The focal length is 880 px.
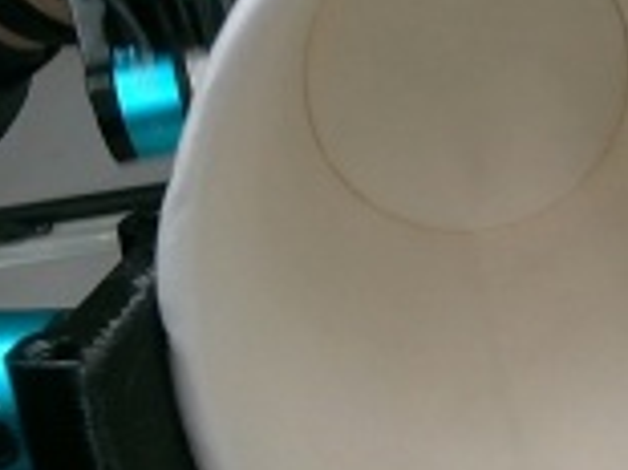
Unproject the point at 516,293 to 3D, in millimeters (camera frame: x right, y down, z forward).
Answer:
(33, 10, 140)

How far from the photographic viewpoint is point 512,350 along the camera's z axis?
0.130m

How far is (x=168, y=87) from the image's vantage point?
13.5cm

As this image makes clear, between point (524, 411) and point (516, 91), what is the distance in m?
0.054

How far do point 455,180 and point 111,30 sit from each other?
59 millimetres

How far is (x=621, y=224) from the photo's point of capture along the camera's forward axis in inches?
5.34

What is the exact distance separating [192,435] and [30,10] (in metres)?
0.238

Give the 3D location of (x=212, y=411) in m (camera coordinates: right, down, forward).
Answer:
(-0.009, 0.016, 0.084)

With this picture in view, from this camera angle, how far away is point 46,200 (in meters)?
1.759

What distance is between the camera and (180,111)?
0.443ft

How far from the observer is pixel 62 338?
0.255 ft

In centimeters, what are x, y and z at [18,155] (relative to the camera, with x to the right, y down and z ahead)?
(-58.2, -15.6, 194.4)

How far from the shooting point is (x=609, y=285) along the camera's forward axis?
131 mm

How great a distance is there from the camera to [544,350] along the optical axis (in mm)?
128

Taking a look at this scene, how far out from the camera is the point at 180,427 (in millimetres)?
87

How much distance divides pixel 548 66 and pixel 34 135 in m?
1.973
